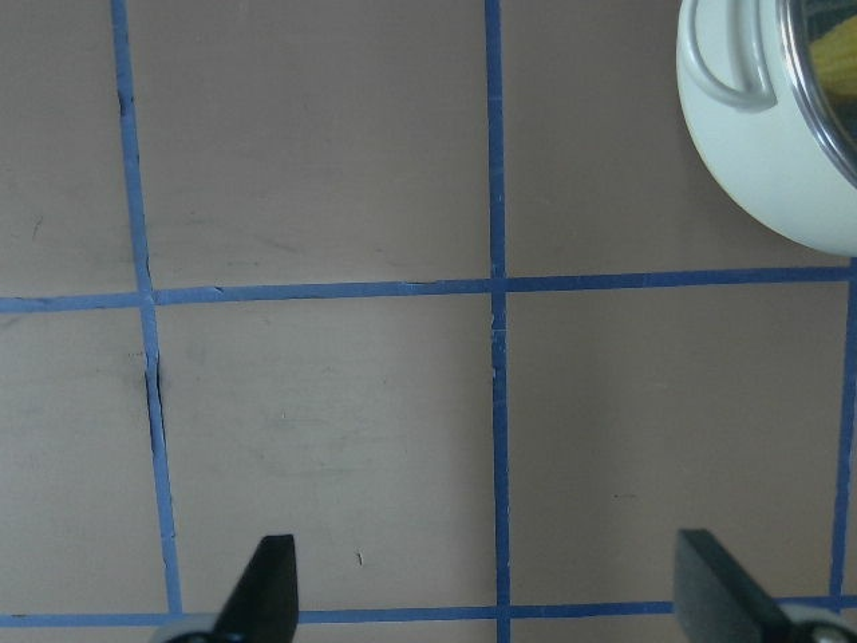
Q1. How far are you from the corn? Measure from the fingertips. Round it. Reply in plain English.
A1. That's about 32 centimeters.

